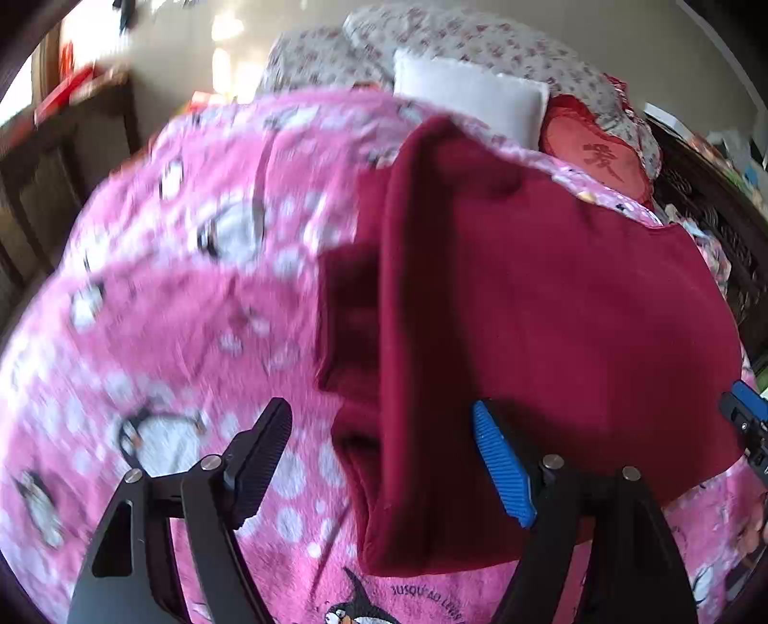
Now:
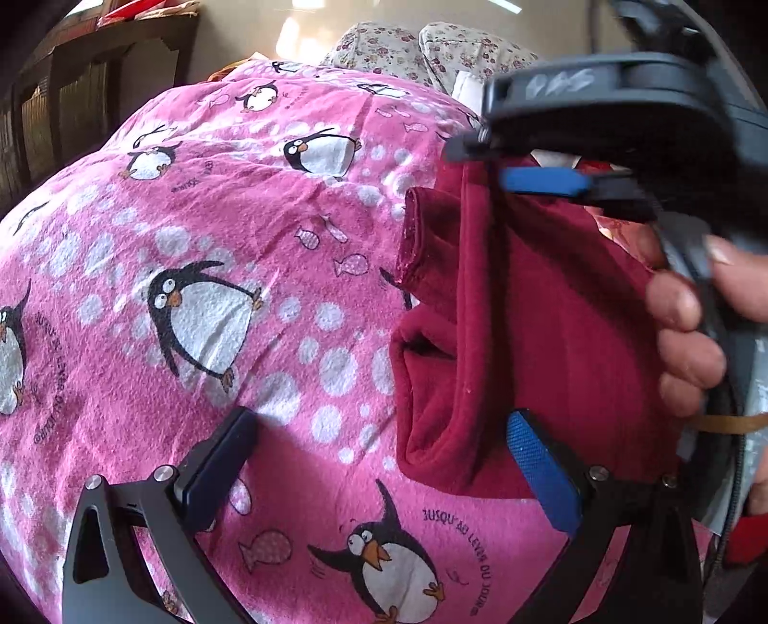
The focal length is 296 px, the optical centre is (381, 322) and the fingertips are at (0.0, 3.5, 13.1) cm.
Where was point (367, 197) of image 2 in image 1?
[284, 269]
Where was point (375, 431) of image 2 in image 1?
[334, 524]
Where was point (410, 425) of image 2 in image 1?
[366, 515]
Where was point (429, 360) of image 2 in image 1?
[371, 453]
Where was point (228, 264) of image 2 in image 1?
[167, 396]
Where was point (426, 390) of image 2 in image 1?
[374, 482]
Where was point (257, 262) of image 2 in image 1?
[190, 386]
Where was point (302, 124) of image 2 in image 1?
[209, 200]
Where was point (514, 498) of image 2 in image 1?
[487, 566]
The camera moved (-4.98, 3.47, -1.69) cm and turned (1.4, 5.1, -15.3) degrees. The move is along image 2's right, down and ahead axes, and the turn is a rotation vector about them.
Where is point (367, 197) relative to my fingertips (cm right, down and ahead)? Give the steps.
In image 1: (284, 269)
Lens distortion: small
Without the rotation = (284, 269) rotated by (-1.4, -5.1, 15.3) degrees = (272, 247)
Parallax in x = 272 - 367 = -95 px
Pixels from centre = 272 - 381 = -109 px
Depth = (focal length * move right - pixels from centre * move ahead) / parallax = (296 * (-4.98) - (-109) * (-1.69)) / (-95) = (-1474.08 - 184.21) / (-95) = -1658.29 / (-95) = 17.5 cm
Right of the camera ≈ -0.9 cm
Down from the camera ≈ -7.9 cm
Offset = (right, down, depth) - fingertips = (-0.9, -7.9, 17.5) - (0.0, 3.5, 13.1) = (-0.9, -11.4, 4.4) cm
Between the fingers? no
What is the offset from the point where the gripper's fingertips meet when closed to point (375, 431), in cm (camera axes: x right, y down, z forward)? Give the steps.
In image 1: (334, 524)
Lens distortion: too large to triangulate
Depth ≈ 11.5 cm
Right of the camera ≈ -0.3 cm
Down from the camera ≈ 4.4 cm
Offset = (right, down, depth) - fingertips = (-0.3, 4.4, 11.5) - (0.0, 3.5, 13.1) = (-0.3, 0.9, -1.6) cm
Between the fingers? yes
